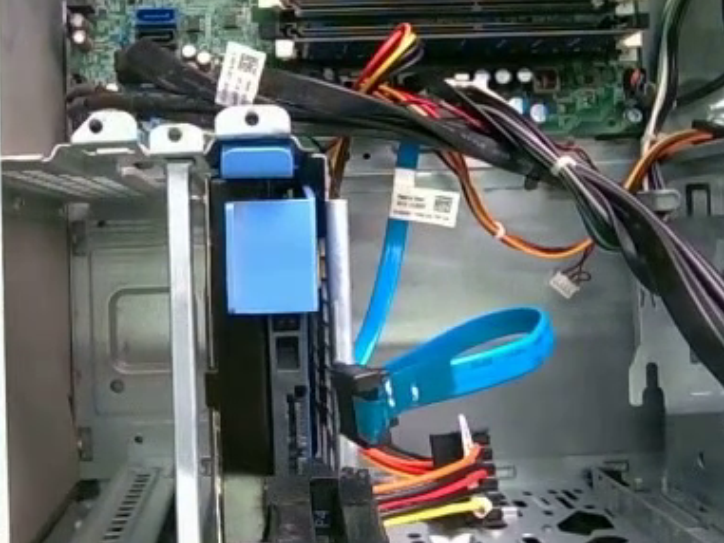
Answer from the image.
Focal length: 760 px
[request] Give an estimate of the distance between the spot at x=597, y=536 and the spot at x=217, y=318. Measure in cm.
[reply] 18
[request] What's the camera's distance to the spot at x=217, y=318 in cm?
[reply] 18
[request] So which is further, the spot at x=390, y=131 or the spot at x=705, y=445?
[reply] spot at x=705, y=445
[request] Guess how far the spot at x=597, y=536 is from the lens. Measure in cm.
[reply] 29
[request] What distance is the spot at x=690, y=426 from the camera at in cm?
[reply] 32
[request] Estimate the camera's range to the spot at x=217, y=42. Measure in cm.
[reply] 31
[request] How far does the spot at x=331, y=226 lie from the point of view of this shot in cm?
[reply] 19
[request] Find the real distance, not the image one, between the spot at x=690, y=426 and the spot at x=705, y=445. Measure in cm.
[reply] 1
